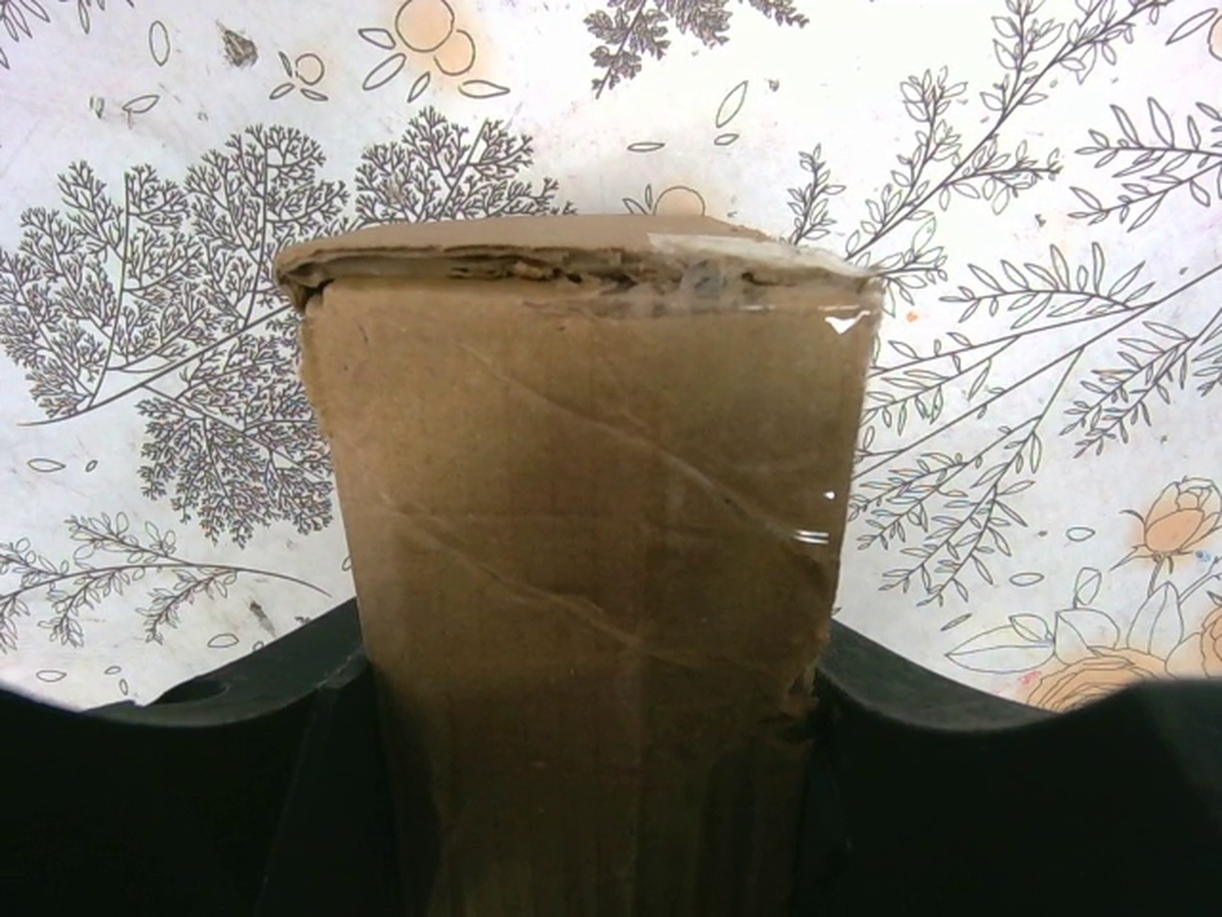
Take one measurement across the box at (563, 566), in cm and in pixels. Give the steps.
True size ≈ 5.1 cm
Edge pixels: (354, 566), (839, 566)
Apparent size = 839 − 354 = 485 px
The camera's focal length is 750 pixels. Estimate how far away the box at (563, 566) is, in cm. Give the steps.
Distance from the camera = focal length × true size ÷ apparent size = 750 × 5.1 ÷ 485 = 7.9 cm
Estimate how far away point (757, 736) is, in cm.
8.3
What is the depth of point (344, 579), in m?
0.18
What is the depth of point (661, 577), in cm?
7.5
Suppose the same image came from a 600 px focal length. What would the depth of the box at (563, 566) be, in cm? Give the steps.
Distance from the camera = focal length × true size ÷ apparent size = 600 × 5.1 ÷ 485 = 6.3 cm
